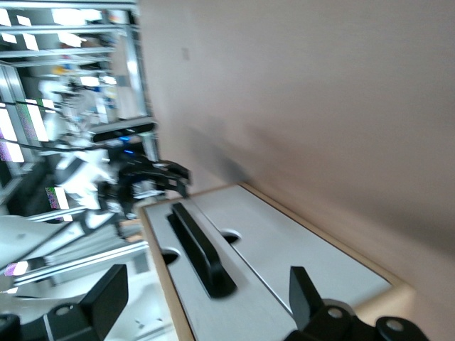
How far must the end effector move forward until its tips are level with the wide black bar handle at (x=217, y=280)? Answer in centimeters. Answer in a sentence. The approach-axis offset between the TCP and the wide black bar handle at (x=217, y=280) is 9.5 cm.
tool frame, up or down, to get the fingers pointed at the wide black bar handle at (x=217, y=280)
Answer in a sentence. To aim directly at the wide black bar handle at (x=217, y=280), the end effector must shift, in its own frame, down.
